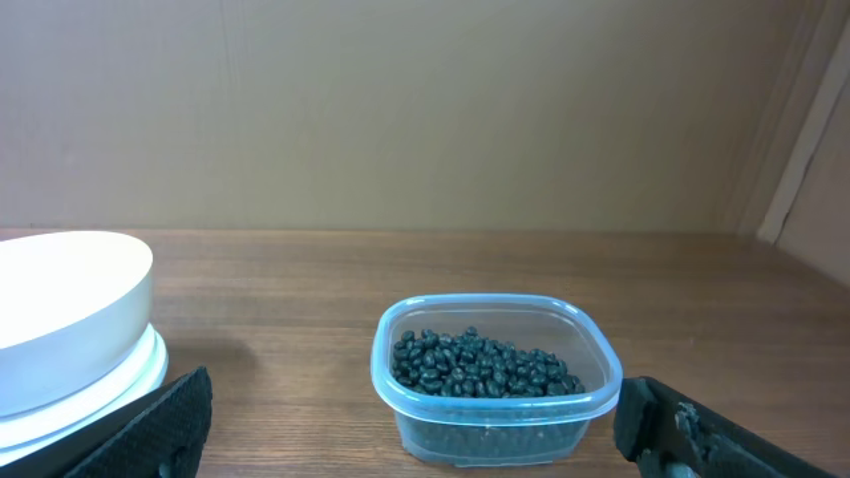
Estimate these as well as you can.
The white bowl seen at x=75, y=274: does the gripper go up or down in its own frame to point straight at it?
down
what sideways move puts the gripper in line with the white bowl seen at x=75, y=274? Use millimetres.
296 to the left
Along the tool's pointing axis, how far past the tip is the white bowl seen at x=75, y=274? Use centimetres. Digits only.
24.4
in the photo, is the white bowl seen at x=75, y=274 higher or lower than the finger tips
higher
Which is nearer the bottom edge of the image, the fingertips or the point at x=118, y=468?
the point at x=118, y=468
